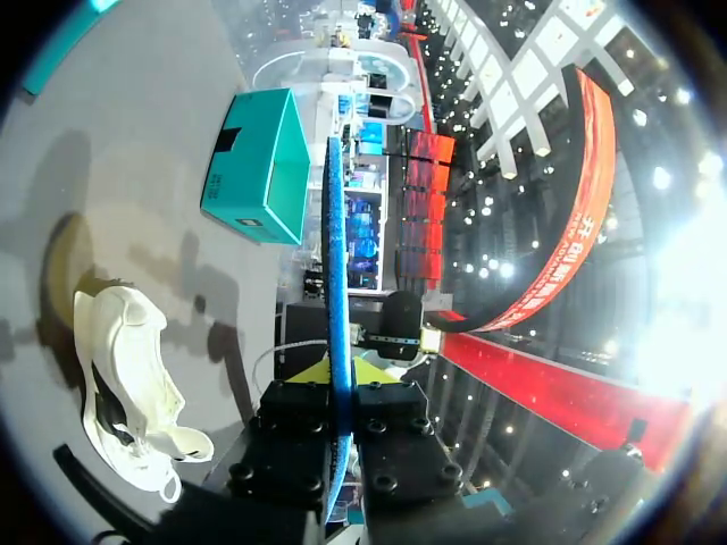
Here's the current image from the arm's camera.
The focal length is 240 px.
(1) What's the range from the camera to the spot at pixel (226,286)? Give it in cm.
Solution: ~53.9 cm
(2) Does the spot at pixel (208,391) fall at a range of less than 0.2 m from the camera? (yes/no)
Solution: No
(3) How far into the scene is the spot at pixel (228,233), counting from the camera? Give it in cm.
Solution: ~53.1 cm
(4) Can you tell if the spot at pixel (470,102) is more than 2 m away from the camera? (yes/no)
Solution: Yes
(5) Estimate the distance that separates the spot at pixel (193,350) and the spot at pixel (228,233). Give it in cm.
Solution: ~29.1 cm
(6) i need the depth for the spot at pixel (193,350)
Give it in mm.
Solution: ~383 mm
